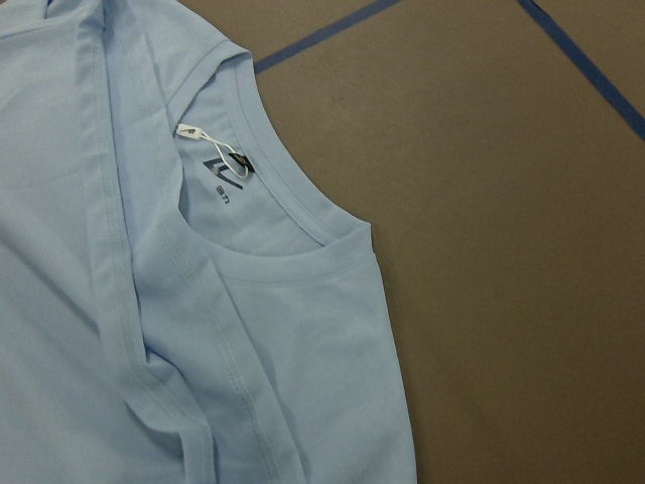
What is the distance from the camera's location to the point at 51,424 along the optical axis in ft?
0.881

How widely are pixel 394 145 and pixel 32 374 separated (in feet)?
0.863

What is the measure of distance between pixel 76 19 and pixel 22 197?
16.2 cm

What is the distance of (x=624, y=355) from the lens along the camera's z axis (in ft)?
0.777

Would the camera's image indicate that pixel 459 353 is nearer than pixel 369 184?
Yes

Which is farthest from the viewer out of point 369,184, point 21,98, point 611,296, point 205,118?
point 21,98

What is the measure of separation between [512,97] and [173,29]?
0.832ft

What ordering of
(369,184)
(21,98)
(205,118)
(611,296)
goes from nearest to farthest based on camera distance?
(611,296)
(369,184)
(205,118)
(21,98)

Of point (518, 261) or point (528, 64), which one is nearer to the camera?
point (518, 261)

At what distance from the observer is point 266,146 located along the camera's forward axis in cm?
31.0

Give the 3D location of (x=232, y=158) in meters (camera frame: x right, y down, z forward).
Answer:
(-0.061, -0.054, 0.311)

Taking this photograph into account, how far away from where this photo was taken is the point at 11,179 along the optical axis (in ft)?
1.104

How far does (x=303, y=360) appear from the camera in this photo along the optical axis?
26.0cm

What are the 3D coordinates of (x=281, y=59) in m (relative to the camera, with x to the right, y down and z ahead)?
(-0.030, -0.129, 0.333)

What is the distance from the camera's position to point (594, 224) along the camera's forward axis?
0.261 m

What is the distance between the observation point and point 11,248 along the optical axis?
1.037 ft

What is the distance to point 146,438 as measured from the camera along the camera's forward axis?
0.259 meters

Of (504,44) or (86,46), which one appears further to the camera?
(86,46)

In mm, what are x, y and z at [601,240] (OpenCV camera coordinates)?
(154, 0, 258)

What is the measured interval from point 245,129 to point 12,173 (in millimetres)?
176

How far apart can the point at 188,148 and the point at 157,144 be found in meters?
0.024

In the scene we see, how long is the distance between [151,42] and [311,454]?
0.314 meters

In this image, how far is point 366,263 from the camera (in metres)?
0.272
